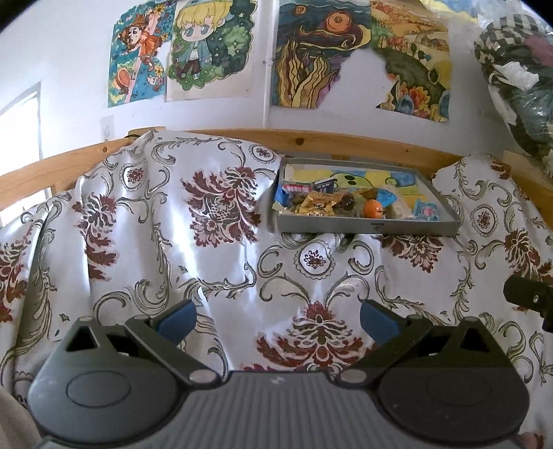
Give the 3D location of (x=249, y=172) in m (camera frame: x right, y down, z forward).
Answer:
(-0.057, -0.131, 0.485)

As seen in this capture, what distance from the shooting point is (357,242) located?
40.8 cm

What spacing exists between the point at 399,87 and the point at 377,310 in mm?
705

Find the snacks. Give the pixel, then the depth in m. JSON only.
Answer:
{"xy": [332, 203], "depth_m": 0.437}

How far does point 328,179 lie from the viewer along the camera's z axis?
549mm

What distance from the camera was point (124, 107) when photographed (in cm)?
64.1

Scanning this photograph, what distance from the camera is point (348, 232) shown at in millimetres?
427

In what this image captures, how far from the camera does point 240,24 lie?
1.708 feet

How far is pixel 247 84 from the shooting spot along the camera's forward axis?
0.604m

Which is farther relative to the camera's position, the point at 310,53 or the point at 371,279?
the point at 310,53

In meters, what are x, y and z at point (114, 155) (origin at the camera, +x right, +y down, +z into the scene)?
(-0.326, -0.167, 0.414)

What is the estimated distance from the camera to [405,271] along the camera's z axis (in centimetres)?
37.1

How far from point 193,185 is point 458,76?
80.5 centimetres

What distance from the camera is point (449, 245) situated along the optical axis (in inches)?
15.41

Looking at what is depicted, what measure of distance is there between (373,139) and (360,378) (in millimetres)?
641

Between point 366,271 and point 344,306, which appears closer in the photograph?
point 344,306

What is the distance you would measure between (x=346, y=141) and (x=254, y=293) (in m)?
0.453

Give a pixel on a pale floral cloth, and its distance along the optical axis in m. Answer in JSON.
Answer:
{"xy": [213, 248], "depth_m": 0.371}

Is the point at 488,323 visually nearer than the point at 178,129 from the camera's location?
Yes
